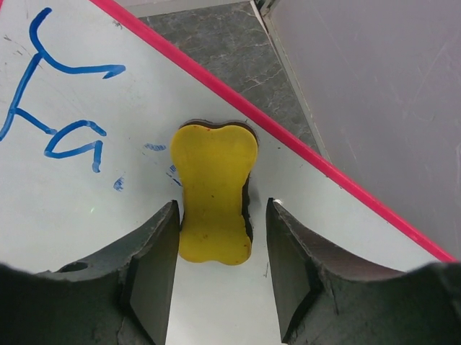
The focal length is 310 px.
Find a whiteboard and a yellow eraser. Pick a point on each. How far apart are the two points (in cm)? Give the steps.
Whiteboard: pixel (55, 175), depth ≈ 15.0 cm
Yellow eraser: pixel (213, 150), depth ≈ 13.4 cm
Difference across the image ≈ 7.8 cm
Depth difference = 15.0 - 13.4 = 1.6 cm
Distance = sqrt(difference across the image^2 + depth difference^2) = sqrt(7.8^2 + 1.6^2) = 8.0 cm
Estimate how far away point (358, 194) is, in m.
0.157
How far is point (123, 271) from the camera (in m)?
0.070
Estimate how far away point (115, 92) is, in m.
0.136
